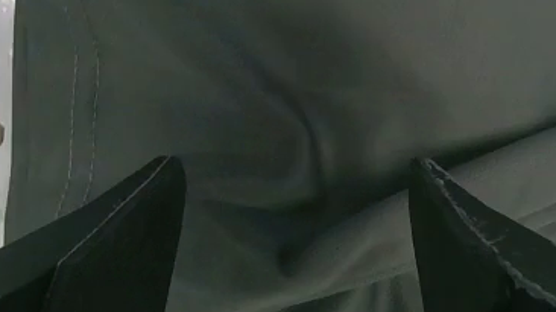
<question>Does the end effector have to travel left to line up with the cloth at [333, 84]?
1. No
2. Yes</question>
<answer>1</answer>
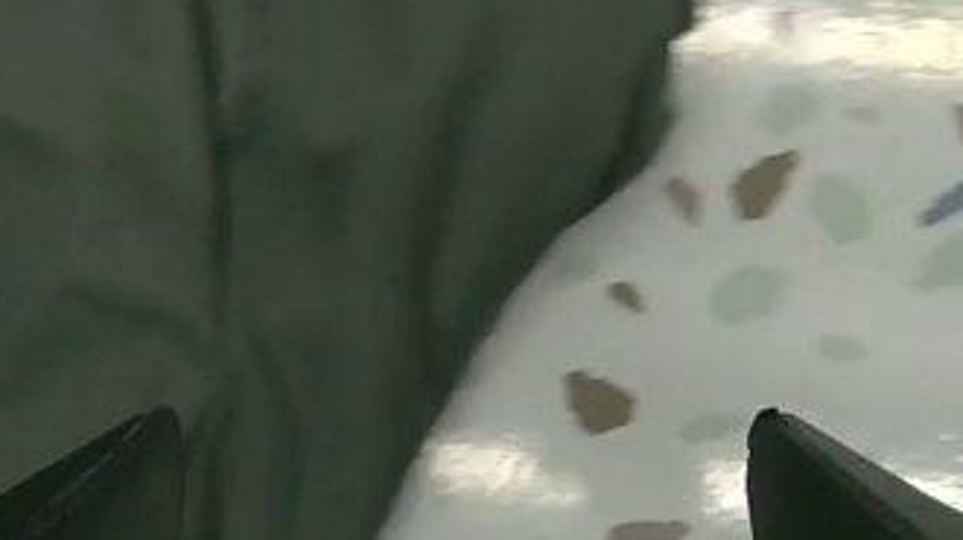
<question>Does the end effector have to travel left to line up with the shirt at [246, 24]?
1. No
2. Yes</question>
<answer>2</answer>
